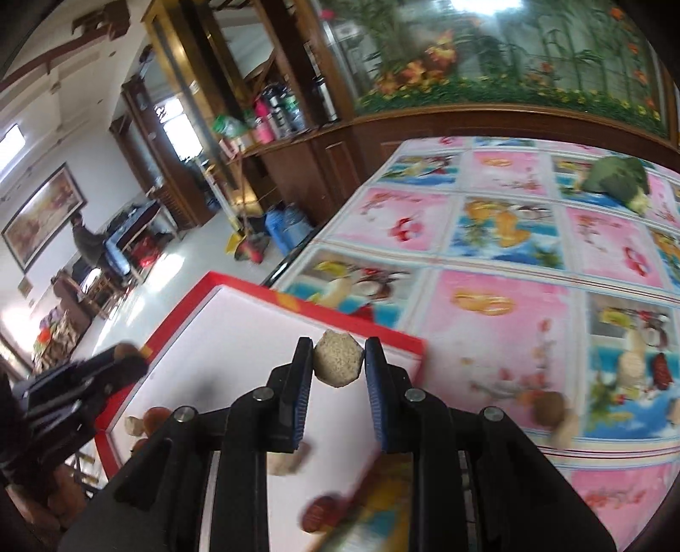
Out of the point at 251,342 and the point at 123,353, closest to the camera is the point at 123,353.
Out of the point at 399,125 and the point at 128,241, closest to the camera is the point at 399,125.
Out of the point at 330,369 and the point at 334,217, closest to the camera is the point at 330,369.
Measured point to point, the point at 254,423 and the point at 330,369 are 54 mm apart.
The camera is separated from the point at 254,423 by 65 mm.
